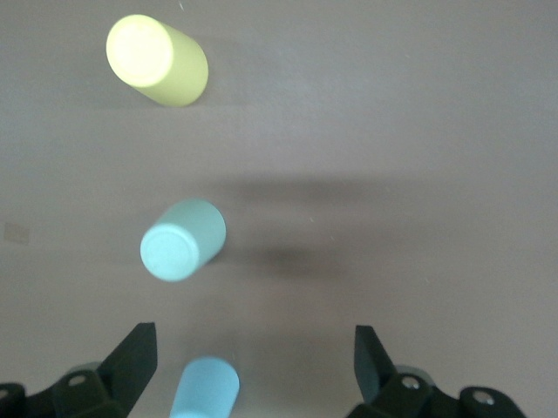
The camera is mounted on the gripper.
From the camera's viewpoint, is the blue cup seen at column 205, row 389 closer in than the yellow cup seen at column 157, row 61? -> no
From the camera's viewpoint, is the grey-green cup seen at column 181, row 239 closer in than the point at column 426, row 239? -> yes
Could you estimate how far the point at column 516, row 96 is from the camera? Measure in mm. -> 348 millimeters
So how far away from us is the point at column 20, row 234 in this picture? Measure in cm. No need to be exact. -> 40 centimeters
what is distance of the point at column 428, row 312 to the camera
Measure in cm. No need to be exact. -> 40 centimeters
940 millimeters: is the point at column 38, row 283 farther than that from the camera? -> no
